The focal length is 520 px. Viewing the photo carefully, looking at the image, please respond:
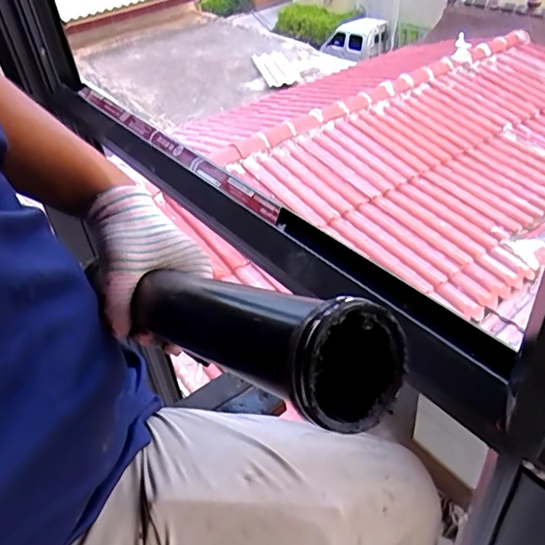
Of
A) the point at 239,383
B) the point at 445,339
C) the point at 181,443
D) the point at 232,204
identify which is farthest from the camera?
the point at 232,204

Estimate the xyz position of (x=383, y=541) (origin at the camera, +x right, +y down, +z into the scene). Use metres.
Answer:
(0.099, 0.239, 0.464)

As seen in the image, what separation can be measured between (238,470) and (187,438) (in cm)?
5.7

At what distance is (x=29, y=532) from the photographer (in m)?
0.323

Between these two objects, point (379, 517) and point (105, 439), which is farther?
point (379, 517)

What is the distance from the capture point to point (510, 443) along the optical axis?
18.99 inches

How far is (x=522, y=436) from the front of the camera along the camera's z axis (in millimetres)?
474

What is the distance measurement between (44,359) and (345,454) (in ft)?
1.022

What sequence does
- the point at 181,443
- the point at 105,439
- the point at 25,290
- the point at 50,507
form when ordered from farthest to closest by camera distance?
the point at 181,443 → the point at 105,439 → the point at 50,507 → the point at 25,290

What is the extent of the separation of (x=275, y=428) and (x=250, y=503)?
0.349 ft

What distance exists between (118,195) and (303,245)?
1.048 feet

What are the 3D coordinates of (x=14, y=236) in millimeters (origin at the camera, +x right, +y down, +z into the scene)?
(-147, -21, 297)

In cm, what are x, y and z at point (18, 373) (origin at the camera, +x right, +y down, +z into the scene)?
(-13.9, 5.5, 28.7)

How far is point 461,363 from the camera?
0.536m

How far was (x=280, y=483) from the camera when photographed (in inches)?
17.71

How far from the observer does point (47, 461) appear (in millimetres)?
316

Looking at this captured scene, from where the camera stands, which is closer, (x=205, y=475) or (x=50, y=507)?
(x=50, y=507)

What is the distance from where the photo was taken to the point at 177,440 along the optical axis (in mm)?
473

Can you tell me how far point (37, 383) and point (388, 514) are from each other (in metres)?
0.335

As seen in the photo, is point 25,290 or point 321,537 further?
point 321,537

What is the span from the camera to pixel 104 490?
41.2 cm

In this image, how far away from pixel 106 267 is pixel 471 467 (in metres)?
1.231

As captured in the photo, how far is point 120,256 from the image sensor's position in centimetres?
39.7
